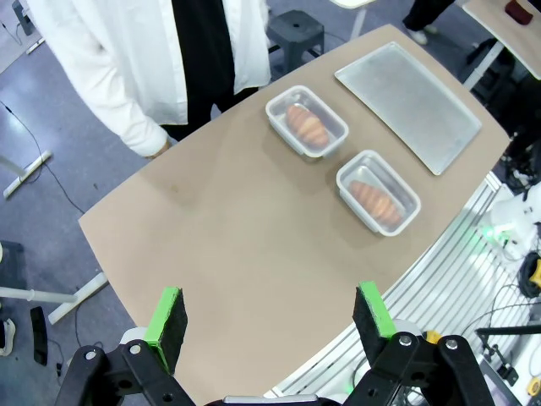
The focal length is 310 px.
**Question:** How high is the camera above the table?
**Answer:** 66 centimeters.

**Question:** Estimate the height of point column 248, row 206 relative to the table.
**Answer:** 0 centimeters.

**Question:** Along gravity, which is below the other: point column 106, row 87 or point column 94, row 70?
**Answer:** Point column 106, row 87.

